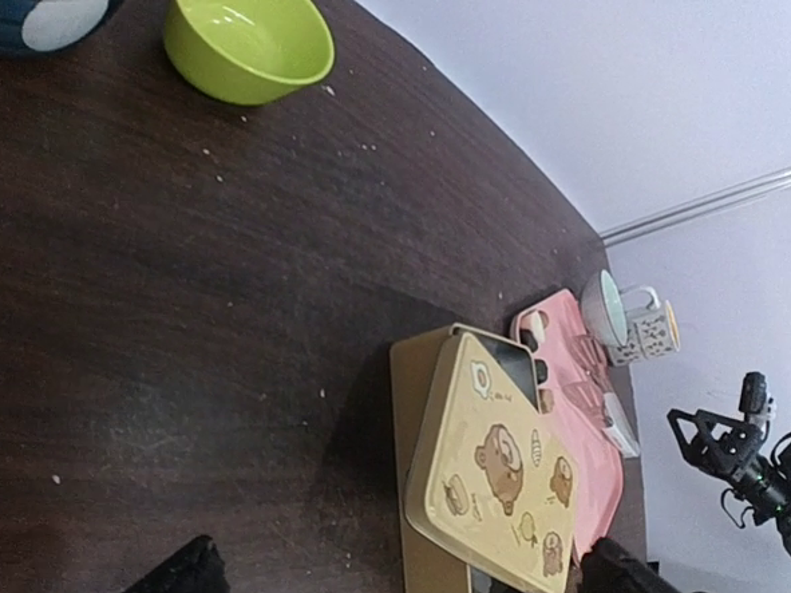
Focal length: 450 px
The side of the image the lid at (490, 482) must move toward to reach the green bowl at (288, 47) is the left.
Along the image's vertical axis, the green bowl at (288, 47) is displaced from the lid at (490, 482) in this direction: up.
